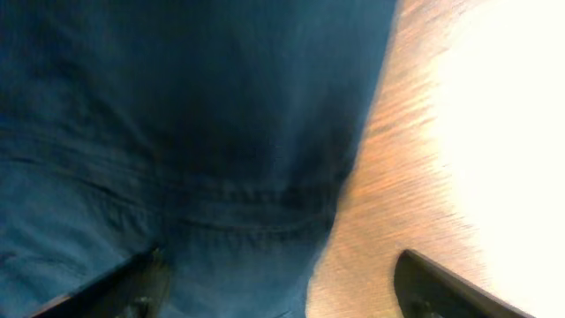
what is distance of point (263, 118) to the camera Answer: 9.8 centimetres
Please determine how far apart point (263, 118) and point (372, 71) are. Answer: 3.8 centimetres
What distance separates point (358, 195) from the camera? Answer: 11.4 centimetres
